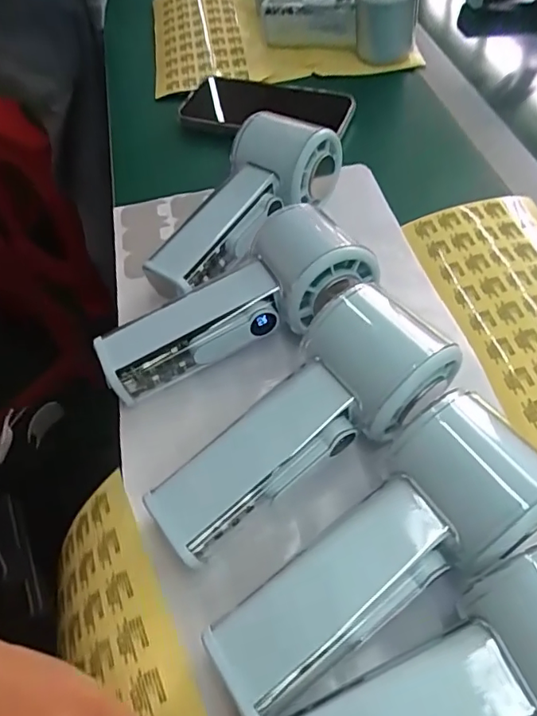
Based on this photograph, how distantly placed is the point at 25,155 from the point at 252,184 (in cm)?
90.4

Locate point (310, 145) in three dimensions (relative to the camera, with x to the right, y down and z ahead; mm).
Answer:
(27, -135, 332)

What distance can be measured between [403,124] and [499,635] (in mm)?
455

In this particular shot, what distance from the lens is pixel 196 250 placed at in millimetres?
316

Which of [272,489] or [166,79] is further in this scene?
[166,79]

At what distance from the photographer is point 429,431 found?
0.701 feet

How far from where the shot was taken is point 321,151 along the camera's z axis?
0.34m

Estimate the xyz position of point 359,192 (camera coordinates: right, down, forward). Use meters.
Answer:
(0.065, -0.118, 0.372)

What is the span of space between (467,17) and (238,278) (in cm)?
55.0

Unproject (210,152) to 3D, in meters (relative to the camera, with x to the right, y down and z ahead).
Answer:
(-0.054, -0.193, 0.494)

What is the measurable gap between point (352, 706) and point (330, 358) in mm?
138

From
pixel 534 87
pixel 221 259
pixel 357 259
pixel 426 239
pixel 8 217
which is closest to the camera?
pixel 357 259

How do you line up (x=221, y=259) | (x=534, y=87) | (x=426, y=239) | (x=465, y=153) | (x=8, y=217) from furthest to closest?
(x=8, y=217), (x=534, y=87), (x=465, y=153), (x=426, y=239), (x=221, y=259)

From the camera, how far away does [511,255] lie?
1.120 ft

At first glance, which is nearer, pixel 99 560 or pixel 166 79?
pixel 99 560

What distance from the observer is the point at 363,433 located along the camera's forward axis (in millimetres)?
245

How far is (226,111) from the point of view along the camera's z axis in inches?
20.52

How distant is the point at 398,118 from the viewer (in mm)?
496

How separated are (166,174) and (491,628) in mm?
495

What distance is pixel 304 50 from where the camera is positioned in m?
0.54

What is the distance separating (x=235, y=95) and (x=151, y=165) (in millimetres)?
110

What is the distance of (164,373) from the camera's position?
287 millimetres

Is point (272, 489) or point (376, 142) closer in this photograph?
point (272, 489)
